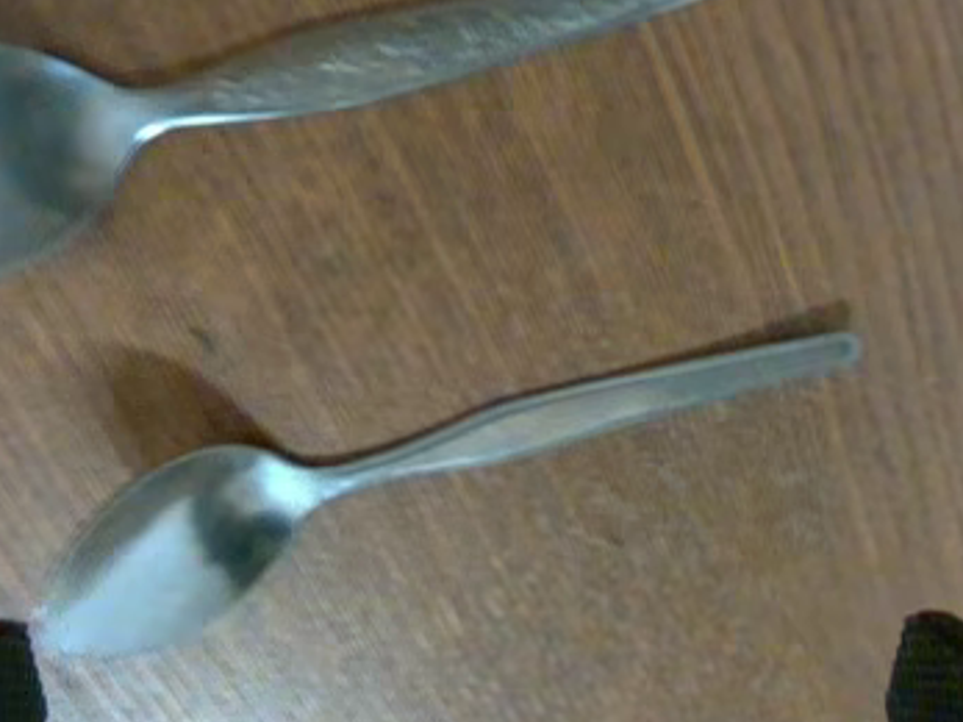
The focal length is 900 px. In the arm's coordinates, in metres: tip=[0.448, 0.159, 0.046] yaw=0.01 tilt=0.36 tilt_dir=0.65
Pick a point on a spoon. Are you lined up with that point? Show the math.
Spoon: at (195, 526)
Where the gripper would land: (368, 472)
Offset right in the picture ≈ -0.027 m
Offset up in the picture ≈ -0.006 m
Picture right, in the arm's axes = (cos(yaw), sin(yaw)) = (cos(0.01), sin(0.01)) = (1.000, 0.010)
Picture up, in the arm's axes = (-sin(yaw), cos(yaw)) = (-0.010, 1.000)
Move = offset right * picture right + offset up * picture up = -0.027 * (1.000, 0.010) + (-0.006) * (-0.010, 1.000) = (-0.027, -0.006) m
Goal = tip + move = (0.448, 0.159) + (-0.027, -0.006) = (0.421, 0.153) m
Distance to move = sqrt((-0.027)^2 + (-0.006)^2) = 0.028 m
Lined up (within 0.02 m)? 0.028 >= 0.02, so no
